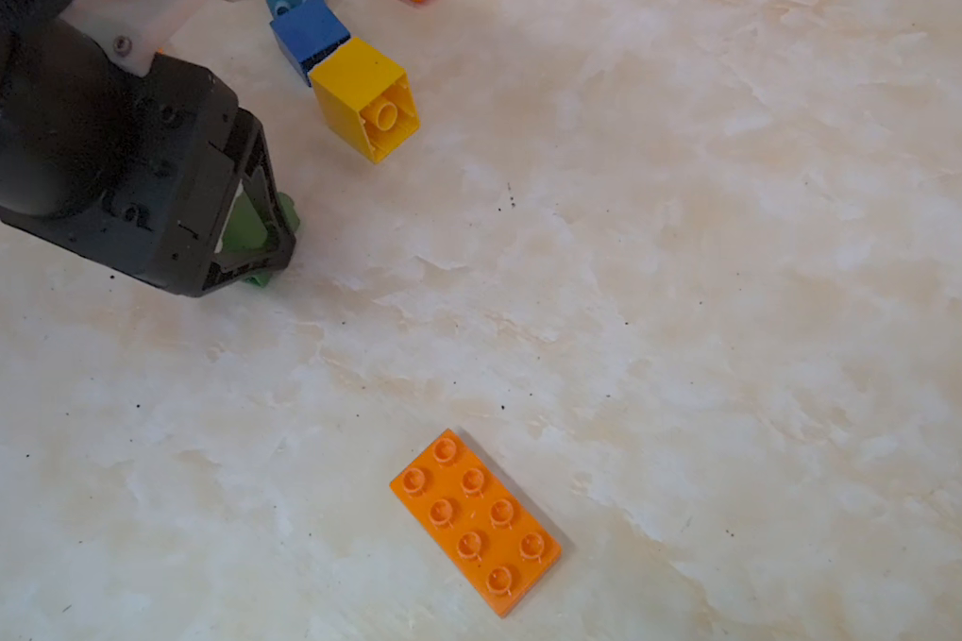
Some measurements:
* **the orange plate at <491, 538> grip opening (cm):** 3
* **the orange plate at <491, 538> len (cm):** 6
